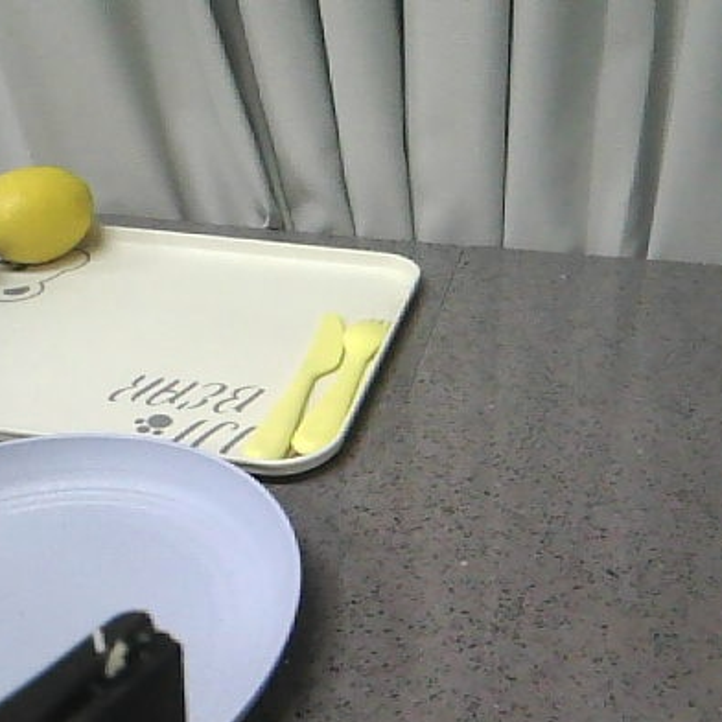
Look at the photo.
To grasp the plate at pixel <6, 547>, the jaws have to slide left.
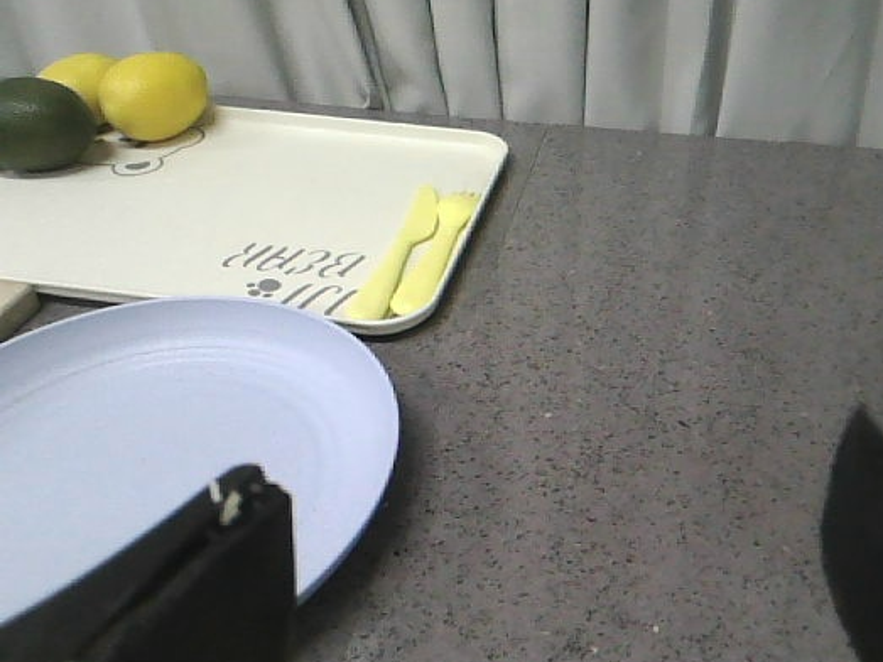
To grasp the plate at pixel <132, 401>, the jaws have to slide left.
